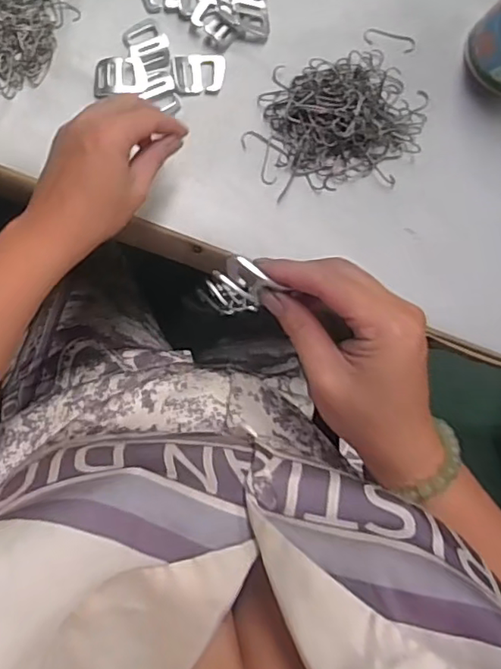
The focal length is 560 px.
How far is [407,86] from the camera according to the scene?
0.48m

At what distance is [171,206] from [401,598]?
292 millimetres

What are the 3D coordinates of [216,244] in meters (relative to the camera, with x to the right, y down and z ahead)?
(-0.028, -0.076, 0.451)

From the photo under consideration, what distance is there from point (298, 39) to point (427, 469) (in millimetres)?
338

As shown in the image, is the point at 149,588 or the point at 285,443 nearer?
the point at 149,588

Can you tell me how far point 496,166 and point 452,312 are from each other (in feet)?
0.44

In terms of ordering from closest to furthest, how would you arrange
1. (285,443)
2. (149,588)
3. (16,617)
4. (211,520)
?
(16,617), (149,588), (211,520), (285,443)

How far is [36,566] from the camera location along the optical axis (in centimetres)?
21.2

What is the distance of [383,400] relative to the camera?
1.048 feet

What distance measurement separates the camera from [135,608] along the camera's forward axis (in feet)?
0.71

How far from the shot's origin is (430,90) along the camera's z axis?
480mm

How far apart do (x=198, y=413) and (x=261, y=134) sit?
0.751 ft

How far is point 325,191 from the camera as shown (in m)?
0.47

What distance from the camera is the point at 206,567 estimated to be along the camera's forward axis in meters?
0.26

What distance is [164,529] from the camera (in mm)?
254

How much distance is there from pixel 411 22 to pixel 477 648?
45.0 centimetres

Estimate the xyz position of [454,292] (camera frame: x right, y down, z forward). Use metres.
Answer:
(0.156, -0.043, 0.490)

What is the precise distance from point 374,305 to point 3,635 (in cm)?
21.0

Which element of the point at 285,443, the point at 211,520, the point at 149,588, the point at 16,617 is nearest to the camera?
the point at 16,617

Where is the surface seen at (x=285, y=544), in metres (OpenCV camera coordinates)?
(0.010, 0.076, 0.260)

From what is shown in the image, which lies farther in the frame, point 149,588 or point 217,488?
point 217,488

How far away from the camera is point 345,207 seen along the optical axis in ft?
1.55

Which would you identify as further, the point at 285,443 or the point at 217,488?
the point at 285,443
